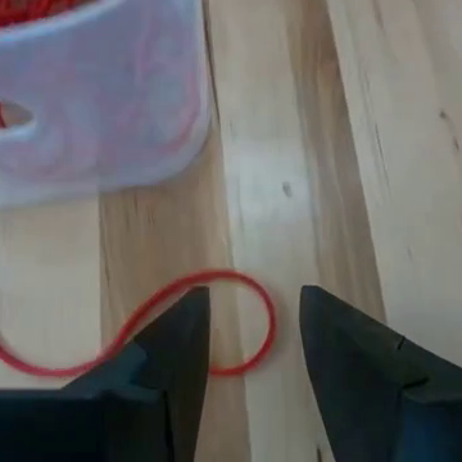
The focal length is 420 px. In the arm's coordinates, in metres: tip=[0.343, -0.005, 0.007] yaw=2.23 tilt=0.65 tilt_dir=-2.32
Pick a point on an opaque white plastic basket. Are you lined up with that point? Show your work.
Opaque white plastic basket: pixel (98, 66)
Spot straight below the gripper: (263, 314)
Gap right in the picture ≈ -0.027 m
Gap up in the picture ≈ 0.040 m
Picture right, in the arm's axes = (cos(yaw), sin(yaw)) = (cos(2.23), sin(2.23)) = (-0.612, 0.790)
Picture up, in the arm's axes = (-sin(yaw), cos(yaw)) = (-0.790, -0.612)
Move = gap right × picture right + gap up × picture up = -0.027 × (-0.612, 0.790) + 0.040 × (-0.790, -0.612) = (-0.015, -0.046) m
Target = tip + move = (0.343, -0.005) + (-0.015, -0.046) = (0.328, -0.051) m
Length of the move = √((-0.015)² + (-0.046)²) = 0.048 m
Lined up (within 0.02 m)? 0.048 ≥ 0.02, so no
